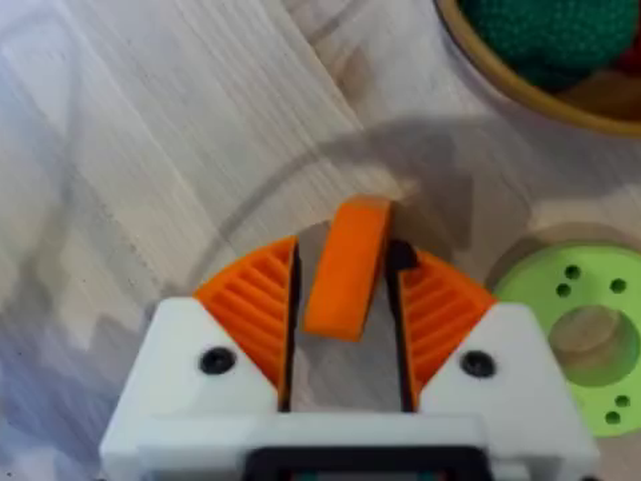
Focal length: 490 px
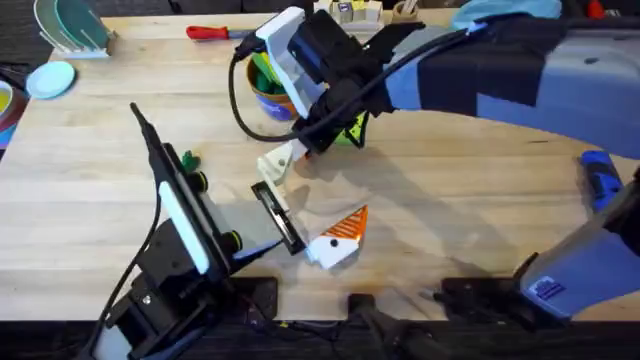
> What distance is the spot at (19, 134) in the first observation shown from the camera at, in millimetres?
270 millimetres
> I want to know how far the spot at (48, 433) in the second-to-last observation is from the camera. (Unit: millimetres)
300 millimetres
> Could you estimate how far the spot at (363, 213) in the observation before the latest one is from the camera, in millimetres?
194 millimetres
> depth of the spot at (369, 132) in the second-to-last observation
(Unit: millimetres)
232 millimetres
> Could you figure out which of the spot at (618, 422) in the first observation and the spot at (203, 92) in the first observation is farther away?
The spot at (203, 92) in the first observation
